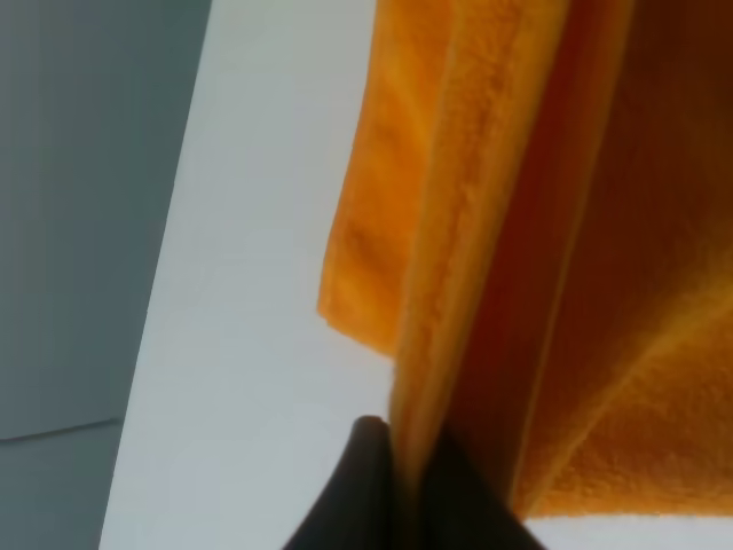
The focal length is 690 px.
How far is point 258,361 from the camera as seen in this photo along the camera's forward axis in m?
0.320

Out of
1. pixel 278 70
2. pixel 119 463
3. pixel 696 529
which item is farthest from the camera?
pixel 119 463

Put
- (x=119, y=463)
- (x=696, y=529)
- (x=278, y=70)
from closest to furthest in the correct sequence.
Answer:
(x=696, y=529) → (x=278, y=70) → (x=119, y=463)

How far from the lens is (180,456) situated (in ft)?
1.161

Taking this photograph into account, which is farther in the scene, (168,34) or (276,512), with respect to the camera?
(168,34)

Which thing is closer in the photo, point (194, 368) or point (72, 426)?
point (194, 368)

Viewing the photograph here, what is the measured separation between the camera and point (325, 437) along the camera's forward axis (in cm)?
29.5

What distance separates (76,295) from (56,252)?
30 millimetres

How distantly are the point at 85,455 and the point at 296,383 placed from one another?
0.245 m

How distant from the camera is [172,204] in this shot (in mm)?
357

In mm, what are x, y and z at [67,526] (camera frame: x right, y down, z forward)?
(-206, 176, 486)

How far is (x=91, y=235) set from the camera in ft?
1.387

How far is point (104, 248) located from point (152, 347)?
96mm

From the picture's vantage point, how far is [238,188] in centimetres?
32.7

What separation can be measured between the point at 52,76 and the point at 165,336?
0.508ft

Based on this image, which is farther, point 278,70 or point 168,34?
point 168,34

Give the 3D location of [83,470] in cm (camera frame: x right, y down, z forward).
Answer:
(-19.2, 13.5, 47.9)

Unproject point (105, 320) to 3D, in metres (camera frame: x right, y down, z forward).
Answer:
(-0.165, 0.031, 0.448)

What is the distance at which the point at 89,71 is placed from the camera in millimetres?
392

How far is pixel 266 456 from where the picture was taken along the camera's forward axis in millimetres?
316

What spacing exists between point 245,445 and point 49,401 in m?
0.186

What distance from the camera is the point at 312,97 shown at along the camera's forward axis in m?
0.299

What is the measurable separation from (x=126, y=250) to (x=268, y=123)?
0.172 meters
